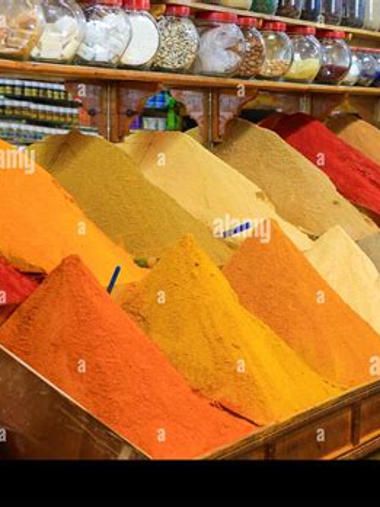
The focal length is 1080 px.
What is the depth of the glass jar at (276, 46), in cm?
355.9
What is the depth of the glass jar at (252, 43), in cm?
341.2
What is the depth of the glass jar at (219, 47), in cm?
328.1
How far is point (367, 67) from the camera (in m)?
4.199
